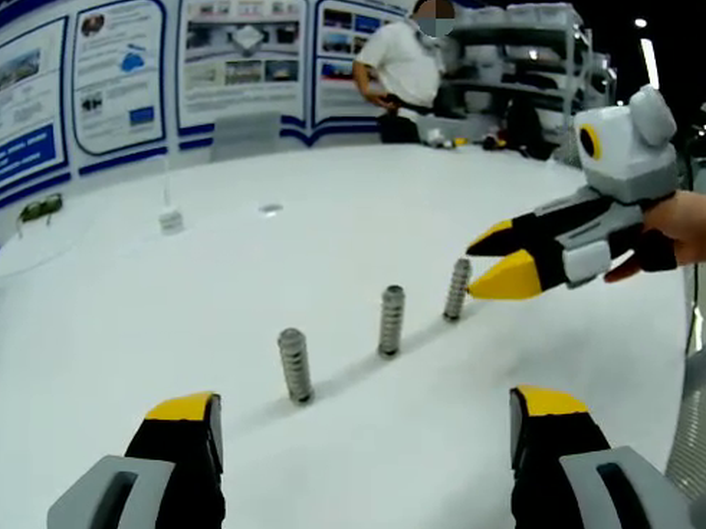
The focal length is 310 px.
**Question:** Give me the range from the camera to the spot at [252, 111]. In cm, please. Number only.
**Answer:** 190.2

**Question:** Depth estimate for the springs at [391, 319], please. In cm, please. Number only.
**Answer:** 20.5

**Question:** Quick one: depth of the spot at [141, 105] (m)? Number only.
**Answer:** 1.435

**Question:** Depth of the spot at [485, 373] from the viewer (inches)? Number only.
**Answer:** 8.0

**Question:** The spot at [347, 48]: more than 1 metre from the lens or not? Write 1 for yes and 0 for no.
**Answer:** 1

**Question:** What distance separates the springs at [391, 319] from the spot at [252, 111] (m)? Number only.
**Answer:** 2.171

